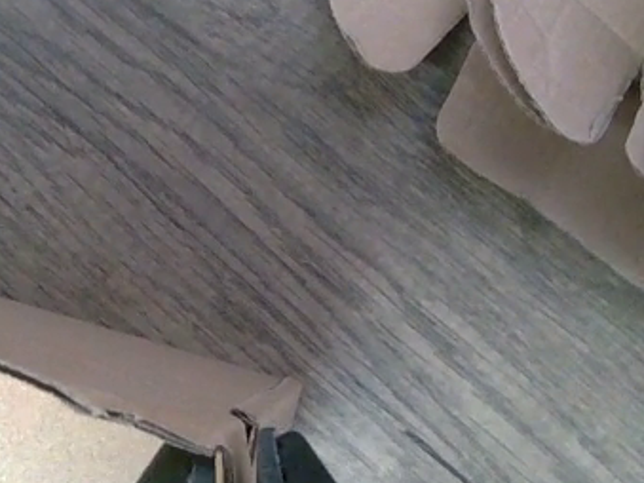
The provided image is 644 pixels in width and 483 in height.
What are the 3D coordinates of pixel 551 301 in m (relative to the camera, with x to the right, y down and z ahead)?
(0.069, 0.018, 0.239)

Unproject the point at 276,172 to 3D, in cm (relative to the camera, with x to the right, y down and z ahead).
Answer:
(-1.5, -2.3, 24.4)

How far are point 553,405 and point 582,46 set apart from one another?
107mm

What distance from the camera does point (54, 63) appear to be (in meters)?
0.248

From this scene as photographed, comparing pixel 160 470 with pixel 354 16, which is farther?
pixel 354 16

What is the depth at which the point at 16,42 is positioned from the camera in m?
0.249

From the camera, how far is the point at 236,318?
241mm

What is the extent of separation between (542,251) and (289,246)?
0.078m

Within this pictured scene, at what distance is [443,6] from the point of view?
0.236 metres

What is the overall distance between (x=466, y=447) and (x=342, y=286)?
0.201ft

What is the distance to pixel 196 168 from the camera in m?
0.245

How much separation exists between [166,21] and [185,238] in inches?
2.97

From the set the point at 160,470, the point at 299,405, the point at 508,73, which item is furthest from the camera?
the point at 299,405

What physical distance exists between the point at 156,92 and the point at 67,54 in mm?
36

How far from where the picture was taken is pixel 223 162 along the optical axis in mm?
244

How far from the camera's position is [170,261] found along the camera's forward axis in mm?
243

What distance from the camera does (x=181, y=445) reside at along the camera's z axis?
0.085m

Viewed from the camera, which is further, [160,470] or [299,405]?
[299,405]

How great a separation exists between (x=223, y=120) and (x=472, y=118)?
79mm

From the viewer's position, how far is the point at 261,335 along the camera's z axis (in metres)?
0.240

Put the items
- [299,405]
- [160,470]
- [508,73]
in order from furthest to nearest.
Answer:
[299,405]
[508,73]
[160,470]

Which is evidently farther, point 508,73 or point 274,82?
point 274,82

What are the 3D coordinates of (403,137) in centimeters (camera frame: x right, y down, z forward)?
(2.6, -3.4, 24.4)
